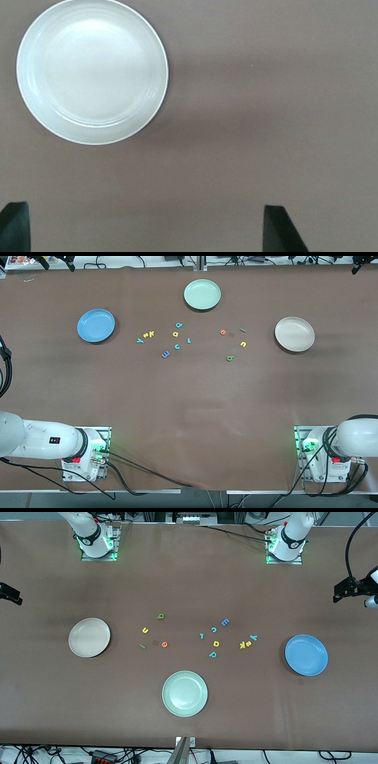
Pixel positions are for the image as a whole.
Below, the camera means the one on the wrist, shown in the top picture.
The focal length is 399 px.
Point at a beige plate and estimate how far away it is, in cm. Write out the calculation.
Location: (93, 70)
Endpoints: (38, 17), (146, 125)
Size in the image = √((146 - 38)² + (125 - 17)²) = 153 px
True size ≈ 19.9 cm
Distance = focal length × true size / size in the image = 399 × 19.9 / 153 = 51.9 cm
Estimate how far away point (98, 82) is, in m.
0.542
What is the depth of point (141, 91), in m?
0.543
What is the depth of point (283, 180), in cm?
57.5
